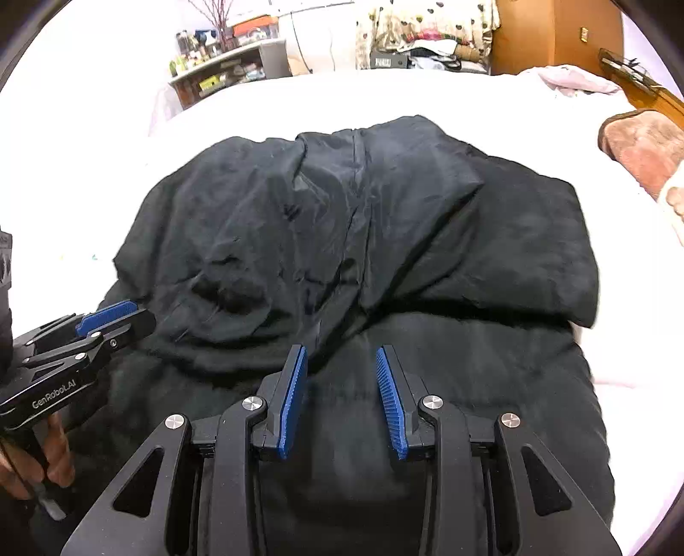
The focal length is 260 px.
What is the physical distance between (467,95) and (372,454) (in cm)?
79.0

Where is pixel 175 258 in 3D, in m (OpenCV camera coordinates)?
(-0.121, -0.020, 0.162)

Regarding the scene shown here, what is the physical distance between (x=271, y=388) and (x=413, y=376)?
2.04 inches

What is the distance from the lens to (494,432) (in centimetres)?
6.2

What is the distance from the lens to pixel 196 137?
0.48 m

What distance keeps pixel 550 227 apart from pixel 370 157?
151 millimetres

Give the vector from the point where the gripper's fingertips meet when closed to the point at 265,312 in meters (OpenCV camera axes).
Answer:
(-0.044, -0.021, 0.012)

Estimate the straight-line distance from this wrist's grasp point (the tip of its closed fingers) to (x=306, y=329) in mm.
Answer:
28

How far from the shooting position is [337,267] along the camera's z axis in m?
0.15

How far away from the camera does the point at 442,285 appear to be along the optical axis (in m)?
0.16

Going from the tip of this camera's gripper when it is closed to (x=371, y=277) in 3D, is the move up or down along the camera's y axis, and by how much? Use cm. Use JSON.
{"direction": "up", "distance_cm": 4.1}

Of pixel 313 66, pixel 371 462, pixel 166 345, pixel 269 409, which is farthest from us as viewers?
pixel 313 66

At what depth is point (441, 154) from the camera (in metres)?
0.17

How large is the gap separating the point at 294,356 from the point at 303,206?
0.10 metres

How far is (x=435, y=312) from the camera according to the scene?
162 millimetres

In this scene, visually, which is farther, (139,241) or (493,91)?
(493,91)

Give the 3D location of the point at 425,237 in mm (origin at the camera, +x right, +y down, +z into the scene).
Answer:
(52, -30, 154)

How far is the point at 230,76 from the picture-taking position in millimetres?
1195

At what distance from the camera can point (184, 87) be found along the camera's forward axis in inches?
45.46

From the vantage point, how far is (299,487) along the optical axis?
106 millimetres

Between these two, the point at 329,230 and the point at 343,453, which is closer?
the point at 343,453

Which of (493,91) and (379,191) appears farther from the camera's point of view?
(493,91)

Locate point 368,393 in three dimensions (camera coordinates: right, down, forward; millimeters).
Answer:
(15, 60, 136)

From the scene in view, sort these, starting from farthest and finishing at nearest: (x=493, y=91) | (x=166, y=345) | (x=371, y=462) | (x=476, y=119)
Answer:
(x=493, y=91)
(x=476, y=119)
(x=166, y=345)
(x=371, y=462)

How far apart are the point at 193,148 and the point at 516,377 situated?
24.98 inches

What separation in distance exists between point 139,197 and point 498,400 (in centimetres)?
57.1

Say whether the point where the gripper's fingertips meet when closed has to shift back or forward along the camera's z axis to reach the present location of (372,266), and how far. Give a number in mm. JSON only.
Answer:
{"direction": "forward", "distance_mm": 31}
